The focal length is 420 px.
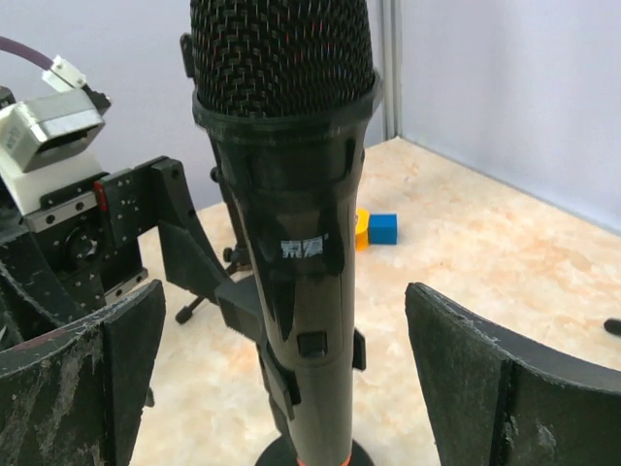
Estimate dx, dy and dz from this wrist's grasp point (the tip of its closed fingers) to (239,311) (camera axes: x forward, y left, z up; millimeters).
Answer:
(60, 27, -18)

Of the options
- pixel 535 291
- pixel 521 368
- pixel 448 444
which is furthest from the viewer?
pixel 535 291

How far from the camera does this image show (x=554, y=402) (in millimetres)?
67

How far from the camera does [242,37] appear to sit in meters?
0.09

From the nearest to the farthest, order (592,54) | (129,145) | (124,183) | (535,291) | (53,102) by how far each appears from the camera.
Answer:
(53,102) → (124,183) → (535,291) → (592,54) → (129,145)

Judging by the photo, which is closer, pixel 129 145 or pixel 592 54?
pixel 592 54

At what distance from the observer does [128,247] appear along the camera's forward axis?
0.31 m

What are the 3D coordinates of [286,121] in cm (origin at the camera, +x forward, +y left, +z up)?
(9.5, 0.5, 2.5)

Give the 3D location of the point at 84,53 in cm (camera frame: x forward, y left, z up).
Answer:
(60.2, 33.2, 26.3)

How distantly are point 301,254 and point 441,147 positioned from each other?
0.78 meters

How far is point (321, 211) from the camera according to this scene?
116mm

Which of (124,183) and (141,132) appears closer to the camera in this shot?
(124,183)

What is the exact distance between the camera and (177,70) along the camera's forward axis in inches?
26.51

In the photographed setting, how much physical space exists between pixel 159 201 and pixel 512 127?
59.2 centimetres

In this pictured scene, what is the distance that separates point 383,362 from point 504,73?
492 millimetres

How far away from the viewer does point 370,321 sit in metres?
0.49

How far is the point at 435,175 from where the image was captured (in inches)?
29.25

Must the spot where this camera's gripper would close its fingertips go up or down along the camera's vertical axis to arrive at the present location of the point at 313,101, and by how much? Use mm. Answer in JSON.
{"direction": "up", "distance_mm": 51}

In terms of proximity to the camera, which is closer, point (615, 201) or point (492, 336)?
point (492, 336)

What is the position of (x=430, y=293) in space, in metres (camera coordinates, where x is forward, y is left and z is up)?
(0.130, -0.037, -0.019)

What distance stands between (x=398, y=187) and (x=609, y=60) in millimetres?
326

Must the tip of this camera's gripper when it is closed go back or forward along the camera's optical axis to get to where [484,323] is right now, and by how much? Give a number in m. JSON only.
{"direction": "back", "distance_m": 0.043}

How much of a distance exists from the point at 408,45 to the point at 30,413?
87.4 centimetres

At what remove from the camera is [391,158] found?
0.82 meters

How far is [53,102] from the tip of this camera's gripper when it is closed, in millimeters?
170

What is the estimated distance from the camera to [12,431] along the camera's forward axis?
6.6cm
